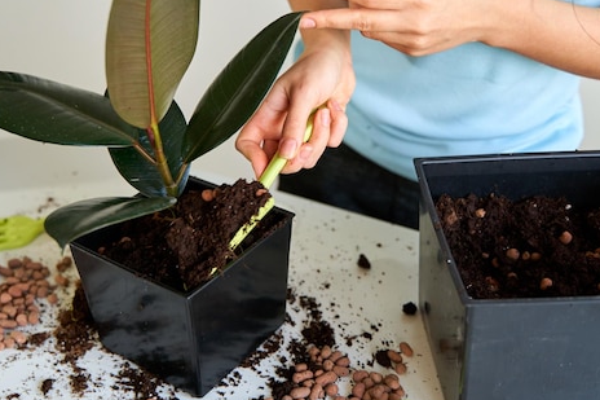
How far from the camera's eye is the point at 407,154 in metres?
1.29

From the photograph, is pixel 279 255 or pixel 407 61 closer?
pixel 279 255

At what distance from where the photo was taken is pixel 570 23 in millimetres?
1045

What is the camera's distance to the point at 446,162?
987 mm

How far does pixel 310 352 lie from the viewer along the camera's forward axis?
1.00 metres

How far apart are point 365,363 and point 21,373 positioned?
0.41m

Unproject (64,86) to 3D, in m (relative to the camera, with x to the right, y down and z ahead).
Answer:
(-0.26, -0.13, 0.92)

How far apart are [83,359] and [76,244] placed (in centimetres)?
16

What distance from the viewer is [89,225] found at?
78 centimetres

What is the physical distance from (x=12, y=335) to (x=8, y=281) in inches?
4.4

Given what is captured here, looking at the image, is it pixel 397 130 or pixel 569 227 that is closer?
pixel 569 227

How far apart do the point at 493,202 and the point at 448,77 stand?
0.29m

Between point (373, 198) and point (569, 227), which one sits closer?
point (569, 227)

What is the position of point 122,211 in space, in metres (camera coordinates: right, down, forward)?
(-0.18, 0.01, 0.82)

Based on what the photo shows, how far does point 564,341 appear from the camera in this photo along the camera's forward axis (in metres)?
0.81

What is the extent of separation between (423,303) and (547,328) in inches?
9.7

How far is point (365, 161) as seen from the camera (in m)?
1.35

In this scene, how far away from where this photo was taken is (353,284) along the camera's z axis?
1.12 metres

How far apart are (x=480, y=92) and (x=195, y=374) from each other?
59 centimetres

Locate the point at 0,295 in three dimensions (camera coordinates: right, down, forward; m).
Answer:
(-0.39, 0.13, 1.07)

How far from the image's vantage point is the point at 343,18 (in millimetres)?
977
